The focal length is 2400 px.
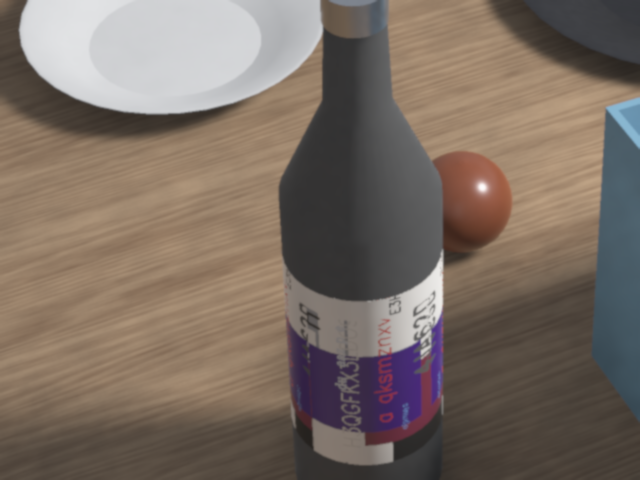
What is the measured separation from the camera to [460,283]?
4.372 feet

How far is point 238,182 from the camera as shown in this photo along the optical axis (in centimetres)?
140.4

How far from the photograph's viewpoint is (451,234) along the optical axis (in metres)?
1.321

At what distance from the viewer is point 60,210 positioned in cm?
139.1

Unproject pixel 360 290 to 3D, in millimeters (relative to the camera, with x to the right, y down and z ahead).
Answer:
(19, 23, 1101)

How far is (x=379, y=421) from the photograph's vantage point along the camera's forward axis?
115.9cm

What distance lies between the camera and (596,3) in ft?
4.969

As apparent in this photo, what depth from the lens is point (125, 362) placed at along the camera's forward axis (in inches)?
50.99

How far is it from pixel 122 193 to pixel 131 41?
142mm

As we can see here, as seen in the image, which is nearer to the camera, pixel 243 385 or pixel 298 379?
pixel 298 379

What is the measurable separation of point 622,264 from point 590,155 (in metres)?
0.211

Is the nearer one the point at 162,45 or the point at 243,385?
the point at 243,385

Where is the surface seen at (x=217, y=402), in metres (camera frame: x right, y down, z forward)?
(-0.054, 0.086, 1.270)

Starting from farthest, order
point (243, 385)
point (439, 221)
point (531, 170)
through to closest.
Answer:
point (531, 170)
point (243, 385)
point (439, 221)

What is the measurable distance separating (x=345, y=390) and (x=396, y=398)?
0.026 meters

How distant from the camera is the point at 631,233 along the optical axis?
1188 millimetres

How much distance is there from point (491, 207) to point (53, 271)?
0.818 feet
